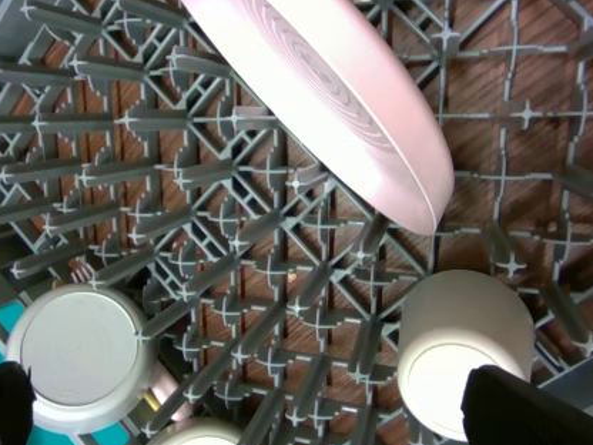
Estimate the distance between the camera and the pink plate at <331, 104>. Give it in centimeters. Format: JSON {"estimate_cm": 30.4}
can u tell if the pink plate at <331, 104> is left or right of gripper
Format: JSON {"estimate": "right"}
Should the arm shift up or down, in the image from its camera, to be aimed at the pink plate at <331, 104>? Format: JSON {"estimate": "up"}
